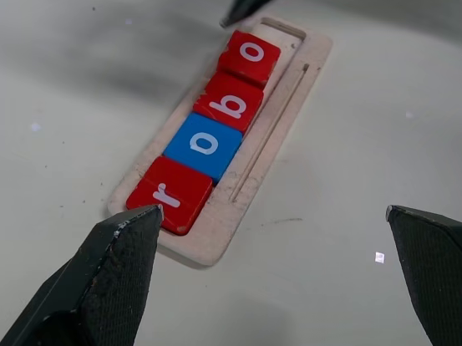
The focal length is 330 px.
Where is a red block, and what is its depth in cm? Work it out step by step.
Location: (169, 194)
Opposite edges: (143, 178), (200, 210)
Size in the image = √((200 - 143)² + (210 - 178)²) = 65 px
Real size ≈ 3.1 cm
Depth = focal length × real size / size in the image = 330 × 3.1 / 65 = 15.7 cm
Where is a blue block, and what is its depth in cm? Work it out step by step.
Location: (203, 145)
Opposite edges: (178, 130), (231, 159)
Size in the image = √((231 - 178)² + (159 - 130)²) = 60 px
Real size ≈ 3.1 cm
Depth = focal length × real size / size in the image = 330 × 3.1 / 60 = 17.1 cm
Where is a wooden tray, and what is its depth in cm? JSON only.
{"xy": [266, 129], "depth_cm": 18.0}
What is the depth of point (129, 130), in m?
0.18
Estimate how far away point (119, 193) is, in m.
0.16
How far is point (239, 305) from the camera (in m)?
0.14
